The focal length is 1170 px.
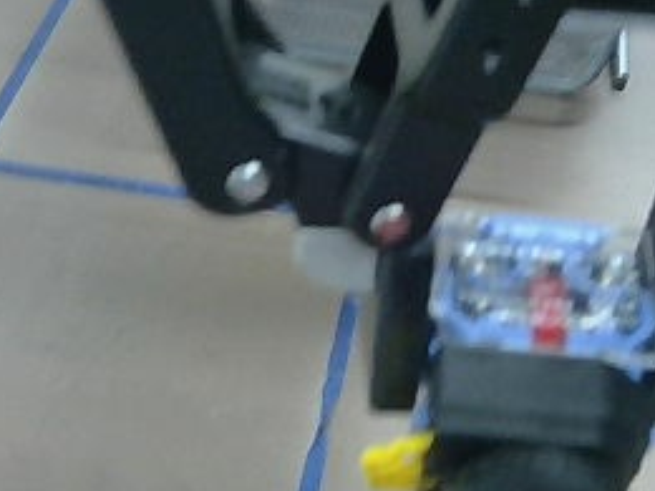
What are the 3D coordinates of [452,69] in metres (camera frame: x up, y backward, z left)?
(0.022, -0.143, -0.015)

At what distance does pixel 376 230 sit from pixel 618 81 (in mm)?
627

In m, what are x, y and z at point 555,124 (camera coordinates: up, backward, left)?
(0.076, -0.728, -0.144)

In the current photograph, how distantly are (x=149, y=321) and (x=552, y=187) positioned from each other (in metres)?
0.250

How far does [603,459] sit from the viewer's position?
17.7 cm

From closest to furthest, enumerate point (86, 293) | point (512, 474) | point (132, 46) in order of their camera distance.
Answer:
1. point (132, 46)
2. point (512, 474)
3. point (86, 293)

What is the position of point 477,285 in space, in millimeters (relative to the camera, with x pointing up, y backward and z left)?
(-6, -185, -24)

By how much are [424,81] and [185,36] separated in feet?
0.097

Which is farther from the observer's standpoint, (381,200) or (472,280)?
(472,280)

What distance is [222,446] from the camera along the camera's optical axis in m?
0.565

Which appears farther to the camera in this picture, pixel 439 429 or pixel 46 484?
pixel 46 484

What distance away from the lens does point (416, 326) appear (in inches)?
7.03

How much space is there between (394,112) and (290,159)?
0.016m

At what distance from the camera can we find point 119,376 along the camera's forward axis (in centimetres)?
59.2

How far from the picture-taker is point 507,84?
0.144 metres

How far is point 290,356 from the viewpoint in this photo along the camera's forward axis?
23.72 inches

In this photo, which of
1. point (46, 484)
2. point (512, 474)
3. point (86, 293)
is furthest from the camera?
point (86, 293)

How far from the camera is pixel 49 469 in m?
0.555

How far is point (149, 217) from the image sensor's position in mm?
665

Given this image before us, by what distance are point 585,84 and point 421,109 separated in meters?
0.629

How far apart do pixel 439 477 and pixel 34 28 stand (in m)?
0.650

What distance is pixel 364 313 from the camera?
24.44 inches

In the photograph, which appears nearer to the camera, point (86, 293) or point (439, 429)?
point (439, 429)
